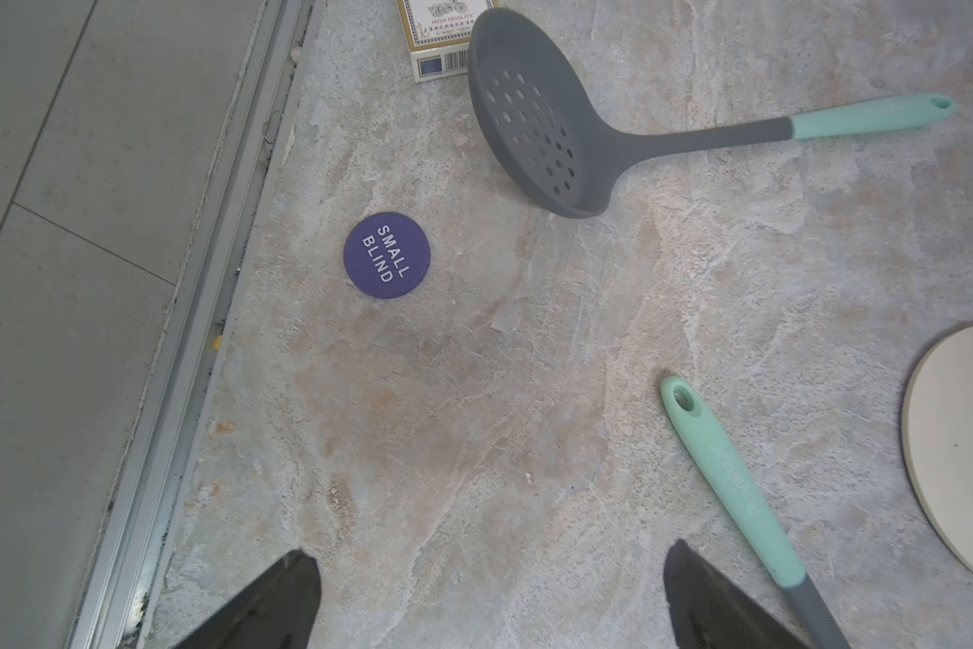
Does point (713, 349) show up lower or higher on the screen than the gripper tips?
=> Higher.
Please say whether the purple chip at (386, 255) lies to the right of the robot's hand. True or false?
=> false
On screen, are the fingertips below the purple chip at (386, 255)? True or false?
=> True.
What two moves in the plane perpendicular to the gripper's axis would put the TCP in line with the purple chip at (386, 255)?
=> Left: 2.3 in / up: 1.5 in.
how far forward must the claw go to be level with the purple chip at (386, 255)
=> Approximately 5.7 in.
